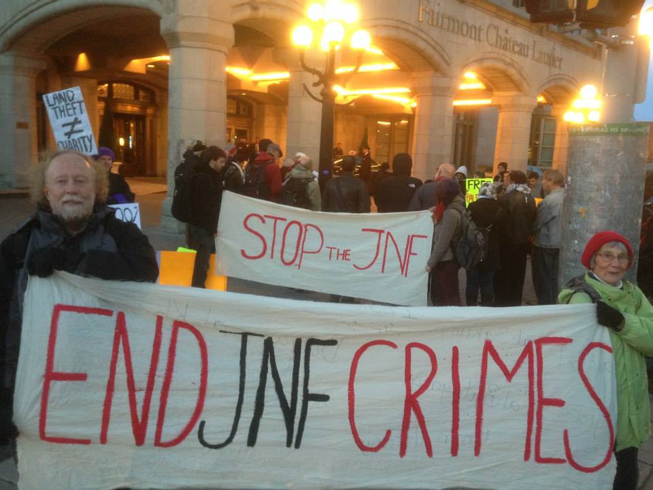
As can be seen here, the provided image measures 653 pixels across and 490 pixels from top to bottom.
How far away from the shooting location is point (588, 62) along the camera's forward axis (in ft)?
69.4

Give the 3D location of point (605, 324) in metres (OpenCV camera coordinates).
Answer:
(1.27, 0.36, 2.61)

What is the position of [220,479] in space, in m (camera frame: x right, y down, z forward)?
(-0.47, 1.03, 2.52)

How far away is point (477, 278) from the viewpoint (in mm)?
6559

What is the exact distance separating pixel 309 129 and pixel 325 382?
10.2 meters

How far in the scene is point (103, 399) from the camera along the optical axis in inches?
97.5

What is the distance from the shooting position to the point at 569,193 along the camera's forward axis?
4.12 m

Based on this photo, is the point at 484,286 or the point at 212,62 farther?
the point at 212,62

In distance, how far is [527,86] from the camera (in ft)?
59.3

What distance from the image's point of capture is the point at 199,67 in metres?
10.2

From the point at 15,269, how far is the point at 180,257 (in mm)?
2383

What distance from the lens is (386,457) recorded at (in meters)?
2.60

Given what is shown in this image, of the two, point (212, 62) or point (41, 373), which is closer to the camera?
point (41, 373)

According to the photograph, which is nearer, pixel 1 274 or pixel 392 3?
pixel 1 274

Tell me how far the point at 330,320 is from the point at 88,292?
1067 millimetres

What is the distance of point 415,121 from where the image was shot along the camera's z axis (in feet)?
51.9

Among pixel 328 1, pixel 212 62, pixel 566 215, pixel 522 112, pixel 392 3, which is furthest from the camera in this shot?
pixel 522 112

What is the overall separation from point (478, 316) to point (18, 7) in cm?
1449

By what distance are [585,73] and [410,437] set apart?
21.9 m

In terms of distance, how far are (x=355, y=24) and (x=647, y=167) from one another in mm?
7317

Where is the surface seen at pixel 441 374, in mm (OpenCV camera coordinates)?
(528, 597, 2639)

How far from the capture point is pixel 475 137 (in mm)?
30281

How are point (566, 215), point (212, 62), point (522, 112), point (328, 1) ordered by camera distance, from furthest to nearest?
point (522, 112)
point (212, 62)
point (328, 1)
point (566, 215)
